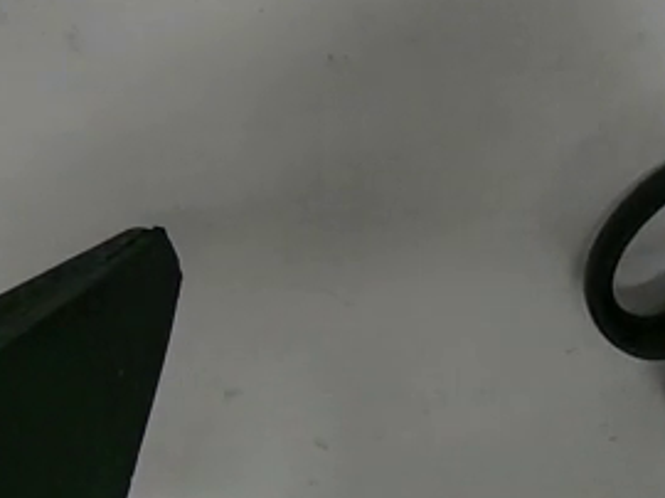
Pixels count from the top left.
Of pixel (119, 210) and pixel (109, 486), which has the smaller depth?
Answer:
pixel (109, 486)
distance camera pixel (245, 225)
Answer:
0.181m
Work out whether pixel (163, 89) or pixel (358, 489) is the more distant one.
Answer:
pixel (358, 489)
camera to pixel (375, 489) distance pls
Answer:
0.205m
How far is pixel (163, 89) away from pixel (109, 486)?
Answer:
0.069m
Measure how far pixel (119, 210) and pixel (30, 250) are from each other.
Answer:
0.020m
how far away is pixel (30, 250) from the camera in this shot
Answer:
0.192m
